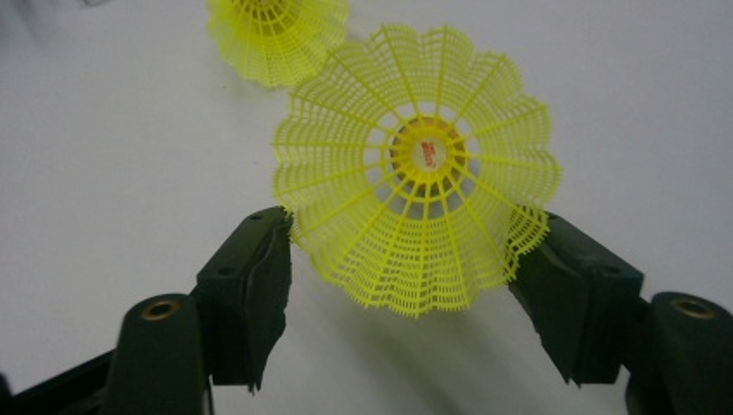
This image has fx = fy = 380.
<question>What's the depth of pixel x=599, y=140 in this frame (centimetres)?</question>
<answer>15.7 cm</answer>
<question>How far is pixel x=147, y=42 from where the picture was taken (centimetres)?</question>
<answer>23.2 cm</answer>
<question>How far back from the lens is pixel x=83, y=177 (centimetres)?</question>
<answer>17.6 cm</answer>
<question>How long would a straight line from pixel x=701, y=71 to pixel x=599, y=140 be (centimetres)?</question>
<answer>6.8 cm</answer>
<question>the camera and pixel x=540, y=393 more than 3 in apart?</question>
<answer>yes</answer>
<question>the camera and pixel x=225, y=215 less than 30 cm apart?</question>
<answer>yes</answer>
